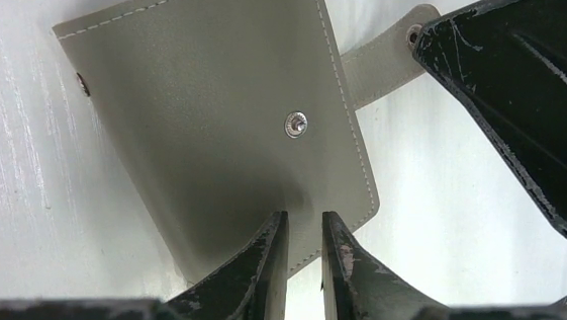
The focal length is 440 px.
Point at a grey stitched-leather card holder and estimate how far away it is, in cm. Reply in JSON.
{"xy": [208, 58], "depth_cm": 12.5}
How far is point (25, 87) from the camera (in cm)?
11.8
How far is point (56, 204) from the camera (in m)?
0.13
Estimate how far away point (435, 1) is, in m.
0.19
